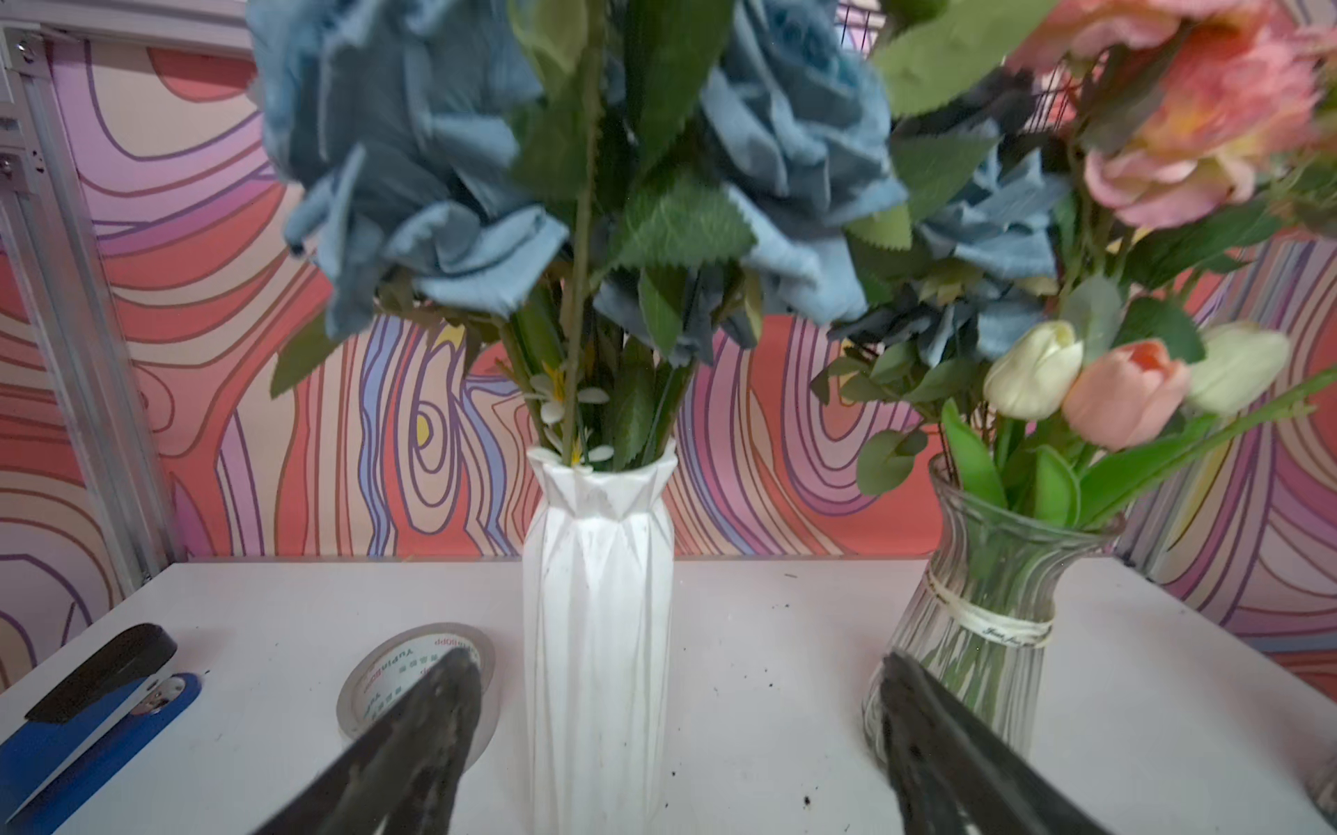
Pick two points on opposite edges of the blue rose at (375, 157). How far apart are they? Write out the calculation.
True size: about 4.9 cm
Edges: (280, 171), (514, 138)
Size in the image = sqrt((514 - 280)^2 + (171 - 138)^2) = 236 px
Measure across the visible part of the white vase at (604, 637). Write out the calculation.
True size: about 6.6 cm
Edges: (525, 635), (667, 640)
Size in the image = sqrt((667 - 525)^2 + (640 - 635)^2) = 142 px
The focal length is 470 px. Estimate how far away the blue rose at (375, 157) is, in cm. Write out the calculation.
Depth = focal length * true size / size in the image = 470 * 4.9 / 236 = 9.8 cm
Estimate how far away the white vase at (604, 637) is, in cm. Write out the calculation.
Depth = focal length * true size / size in the image = 470 * 6.6 / 142 = 21.8 cm
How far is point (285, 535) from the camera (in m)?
0.510
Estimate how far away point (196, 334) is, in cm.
44.4
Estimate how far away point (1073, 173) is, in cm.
19.6
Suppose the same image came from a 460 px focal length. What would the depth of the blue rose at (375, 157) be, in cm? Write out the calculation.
Depth = focal length * true size / size in the image = 460 * 4.9 / 236 = 9.6 cm
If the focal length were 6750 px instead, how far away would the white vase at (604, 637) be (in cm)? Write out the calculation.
Depth = focal length * true size / size in the image = 6750 * 6.6 / 142 = 313.7 cm
